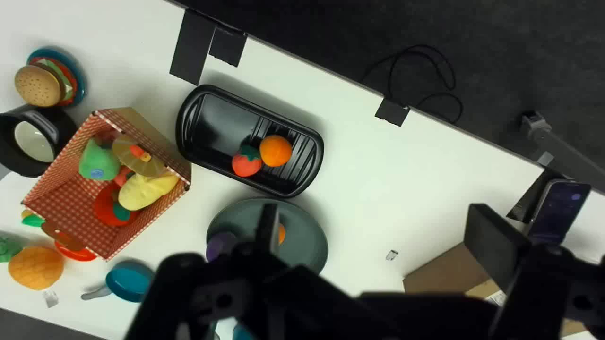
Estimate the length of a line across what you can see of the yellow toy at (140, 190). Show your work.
True size ~ 10.6 cm
Edges: (120, 204), (169, 171)
Size in the image = sqrt((169 - 120)**2 + (204 - 171)**2) = 59 px
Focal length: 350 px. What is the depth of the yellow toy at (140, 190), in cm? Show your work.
Distance = focal length * true size / size in the image = 350 * 10.6 / 59 = 62.9 cm
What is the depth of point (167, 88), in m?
0.588
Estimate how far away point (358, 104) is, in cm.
58.2
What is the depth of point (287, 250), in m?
0.746
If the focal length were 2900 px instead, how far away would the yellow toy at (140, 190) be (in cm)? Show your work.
Distance = focal length * true size / size in the image = 2900 * 10.6 / 59 = 521.0 cm
